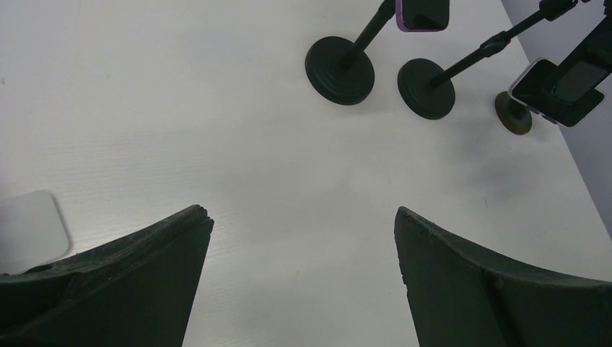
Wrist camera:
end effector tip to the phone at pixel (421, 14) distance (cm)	25.4
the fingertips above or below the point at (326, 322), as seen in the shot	above
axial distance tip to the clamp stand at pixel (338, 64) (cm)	33.7
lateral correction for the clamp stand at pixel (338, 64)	right
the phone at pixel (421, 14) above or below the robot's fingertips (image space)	above
